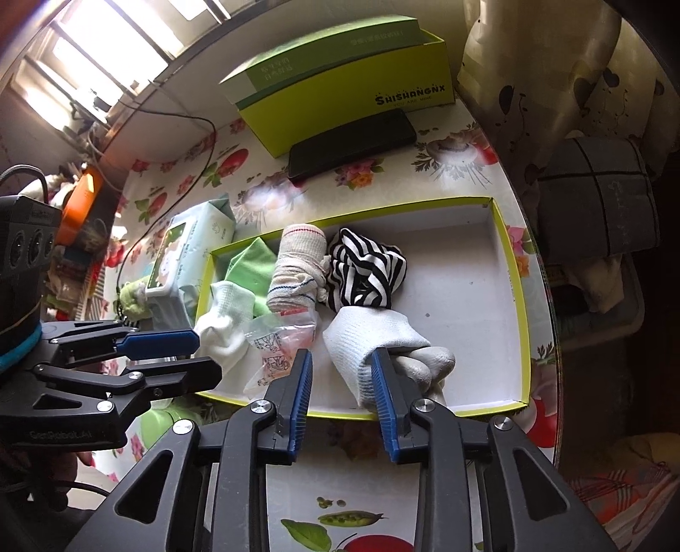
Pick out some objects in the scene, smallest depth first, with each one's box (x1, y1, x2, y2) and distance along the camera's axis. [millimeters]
1. white sock: [323, 306, 430, 409]; 145 mm
2. clear plastic bag: [244, 309, 318, 397]; 182 mm
3. black white striped scrunchie: [325, 228, 406, 313]; 183 mm
4. shallow white box lid: [201, 197, 530, 419]; 185 mm
5. white sock: [267, 224, 328, 312]; 189 mm
6. white sock: [193, 281, 255, 375]; 192 mm
7. wet wipes pack: [146, 198, 235, 330]; 227 mm
8. green yellow box: [240, 31, 455, 157]; 231 mm
9. green cloth: [224, 237, 277, 317]; 238 mm
10. black smartphone: [288, 109, 416, 183]; 279 mm

